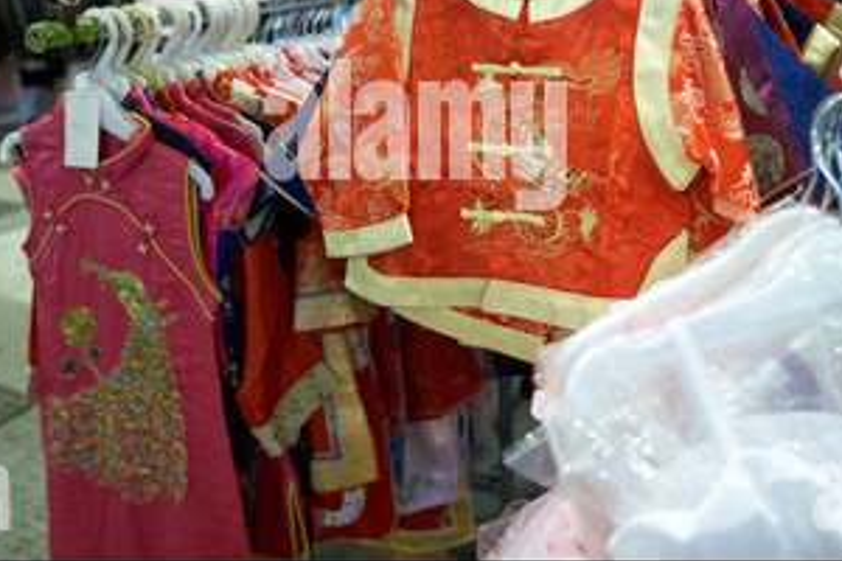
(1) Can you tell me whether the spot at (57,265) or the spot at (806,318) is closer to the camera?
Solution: The spot at (806,318).
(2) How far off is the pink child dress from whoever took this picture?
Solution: Approximately 1076 millimetres.
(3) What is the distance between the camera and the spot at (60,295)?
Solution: Approximately 1089 millimetres.
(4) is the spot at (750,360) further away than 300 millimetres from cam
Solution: Yep.
